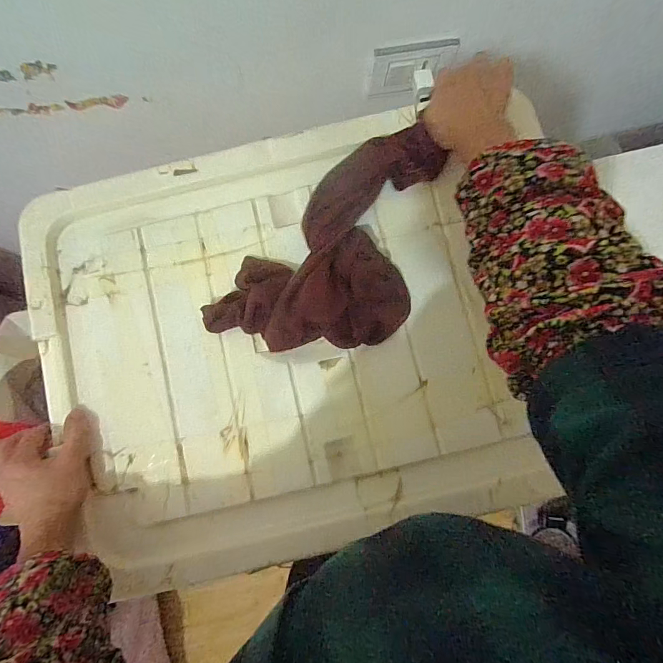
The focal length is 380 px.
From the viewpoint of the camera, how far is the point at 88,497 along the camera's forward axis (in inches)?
15.93

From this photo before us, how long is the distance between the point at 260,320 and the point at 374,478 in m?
0.214

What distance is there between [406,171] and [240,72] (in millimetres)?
310

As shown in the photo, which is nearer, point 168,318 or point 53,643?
point 53,643

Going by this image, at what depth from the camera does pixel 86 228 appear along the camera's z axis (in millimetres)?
447

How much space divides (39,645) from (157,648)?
0.127 meters

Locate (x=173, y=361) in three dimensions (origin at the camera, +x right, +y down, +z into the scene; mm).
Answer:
(-178, 34, 432)

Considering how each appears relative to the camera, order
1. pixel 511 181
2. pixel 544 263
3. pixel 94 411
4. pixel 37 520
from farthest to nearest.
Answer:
pixel 94 411
pixel 37 520
pixel 511 181
pixel 544 263

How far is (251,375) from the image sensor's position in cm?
42.9

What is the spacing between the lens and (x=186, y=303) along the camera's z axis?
0.439m

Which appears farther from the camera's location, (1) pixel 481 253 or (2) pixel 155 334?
(2) pixel 155 334

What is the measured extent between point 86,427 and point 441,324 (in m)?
0.405

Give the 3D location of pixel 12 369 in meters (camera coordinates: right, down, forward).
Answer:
(-0.472, 0.057, 0.567)

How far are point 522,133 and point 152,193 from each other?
17.00 inches

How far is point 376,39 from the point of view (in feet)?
1.725

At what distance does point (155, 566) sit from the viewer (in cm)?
39.5

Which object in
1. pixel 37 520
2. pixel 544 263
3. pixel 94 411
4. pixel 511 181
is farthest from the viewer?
pixel 94 411

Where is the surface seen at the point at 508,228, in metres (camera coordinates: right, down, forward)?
(0.130, -0.075, 0.281)

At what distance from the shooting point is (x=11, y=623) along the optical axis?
279mm

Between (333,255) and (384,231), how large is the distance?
0.080 m

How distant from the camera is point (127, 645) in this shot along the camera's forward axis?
0.362m

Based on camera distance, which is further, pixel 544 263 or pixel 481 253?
pixel 481 253

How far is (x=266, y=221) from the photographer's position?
448 mm
